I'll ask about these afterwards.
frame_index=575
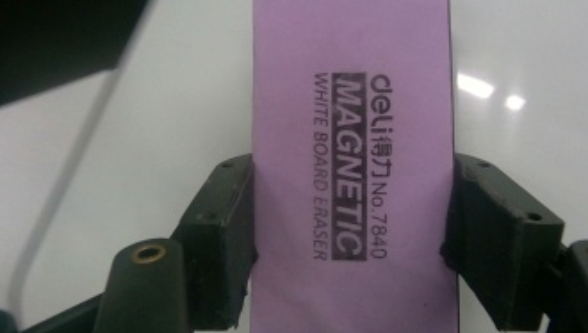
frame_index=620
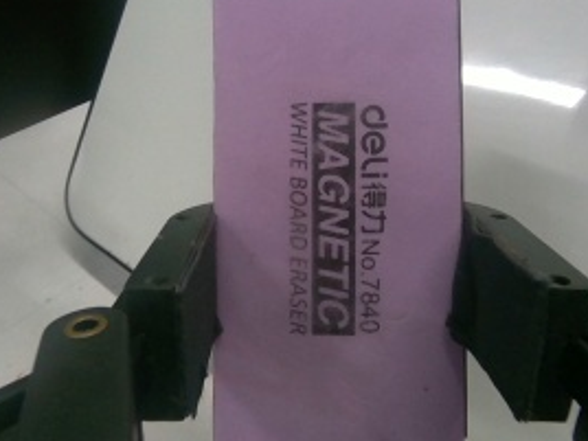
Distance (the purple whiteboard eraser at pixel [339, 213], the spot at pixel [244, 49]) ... 3.5 cm.
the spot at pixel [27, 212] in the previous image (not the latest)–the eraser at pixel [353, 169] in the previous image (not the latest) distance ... 27.0 cm.
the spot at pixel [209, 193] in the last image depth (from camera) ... 24.1 cm.
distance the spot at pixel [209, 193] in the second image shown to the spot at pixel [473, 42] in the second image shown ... 13.8 cm.
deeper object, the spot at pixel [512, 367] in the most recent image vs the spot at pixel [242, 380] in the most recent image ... The spot at pixel [242, 380] in the most recent image.
